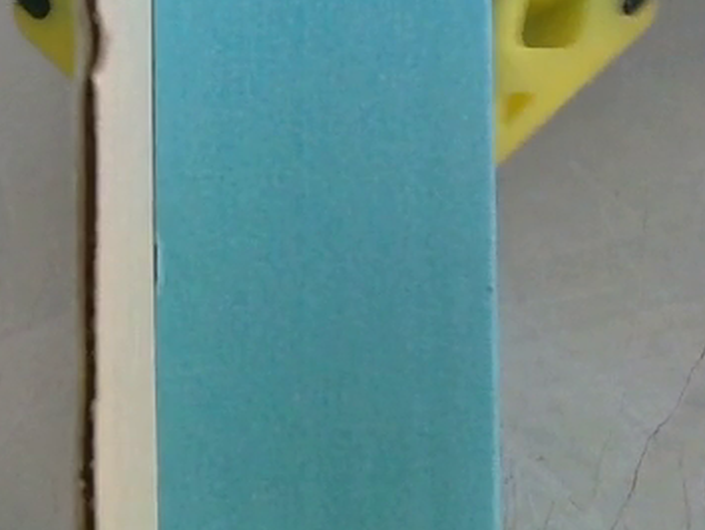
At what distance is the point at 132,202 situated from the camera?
2.48 inches

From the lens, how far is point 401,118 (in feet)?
0.21

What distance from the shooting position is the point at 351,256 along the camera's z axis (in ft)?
0.21

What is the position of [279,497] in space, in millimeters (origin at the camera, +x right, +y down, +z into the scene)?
(-6, 19, 62)

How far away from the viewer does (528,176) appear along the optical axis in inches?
8.67

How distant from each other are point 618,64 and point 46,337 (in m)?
0.20

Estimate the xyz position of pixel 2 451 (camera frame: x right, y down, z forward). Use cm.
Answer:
(-11.6, 6.2, 25.1)

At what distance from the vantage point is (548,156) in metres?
0.22

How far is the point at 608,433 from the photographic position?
0.647 feet

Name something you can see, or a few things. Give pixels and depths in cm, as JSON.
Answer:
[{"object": "paper box", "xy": [323, 315], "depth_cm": 6.3}]

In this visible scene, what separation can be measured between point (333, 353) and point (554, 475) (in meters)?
0.15

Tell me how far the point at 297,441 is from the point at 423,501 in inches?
0.44

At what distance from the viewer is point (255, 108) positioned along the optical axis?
6.4cm

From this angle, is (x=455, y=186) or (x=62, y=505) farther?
(x=62, y=505)

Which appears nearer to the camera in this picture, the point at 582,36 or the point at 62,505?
the point at 582,36

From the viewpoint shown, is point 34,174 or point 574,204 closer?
point 574,204

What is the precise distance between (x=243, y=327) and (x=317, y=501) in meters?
0.01

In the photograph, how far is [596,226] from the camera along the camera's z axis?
211 millimetres
